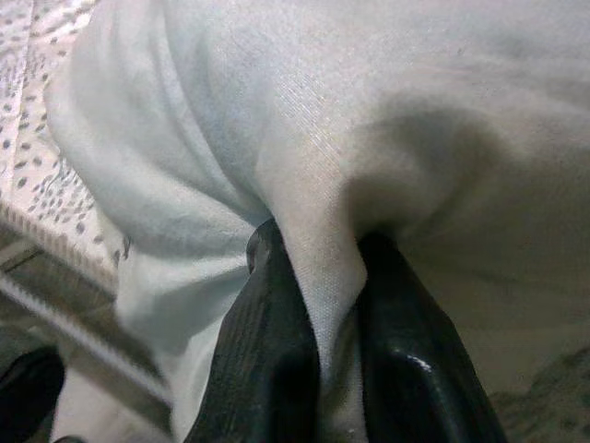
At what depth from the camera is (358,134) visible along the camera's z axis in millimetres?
61

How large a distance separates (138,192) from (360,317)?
0.09m

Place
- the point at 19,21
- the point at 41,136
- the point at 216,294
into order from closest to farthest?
the point at 216,294, the point at 41,136, the point at 19,21

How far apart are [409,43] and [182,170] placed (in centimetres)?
7.2

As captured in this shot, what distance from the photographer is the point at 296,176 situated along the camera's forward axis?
0.06 meters

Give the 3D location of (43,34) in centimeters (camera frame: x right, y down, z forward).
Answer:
(-24.0, -17.7, 36.3)

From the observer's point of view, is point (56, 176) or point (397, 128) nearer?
point (397, 128)

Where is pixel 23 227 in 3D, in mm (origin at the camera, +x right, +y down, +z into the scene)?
(-178, 6, 248)

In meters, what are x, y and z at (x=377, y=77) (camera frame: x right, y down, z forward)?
(0.015, -0.025, 0.066)

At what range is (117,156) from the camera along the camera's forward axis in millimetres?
138

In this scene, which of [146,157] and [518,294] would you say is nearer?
[518,294]

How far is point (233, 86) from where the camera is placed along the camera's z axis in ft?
0.27

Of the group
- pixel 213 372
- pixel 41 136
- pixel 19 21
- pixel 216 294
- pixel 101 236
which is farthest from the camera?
pixel 19 21

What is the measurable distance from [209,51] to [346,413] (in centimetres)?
8.0

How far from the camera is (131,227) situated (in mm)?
130

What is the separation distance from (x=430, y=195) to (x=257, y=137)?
0.114 ft

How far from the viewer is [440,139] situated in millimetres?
63

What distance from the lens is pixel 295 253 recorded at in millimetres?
62

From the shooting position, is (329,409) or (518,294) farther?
(518,294)

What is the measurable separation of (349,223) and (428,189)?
0.051 ft

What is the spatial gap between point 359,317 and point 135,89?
0.361 ft

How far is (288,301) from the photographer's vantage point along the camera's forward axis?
6.0 cm

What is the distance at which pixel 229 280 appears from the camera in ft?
0.35
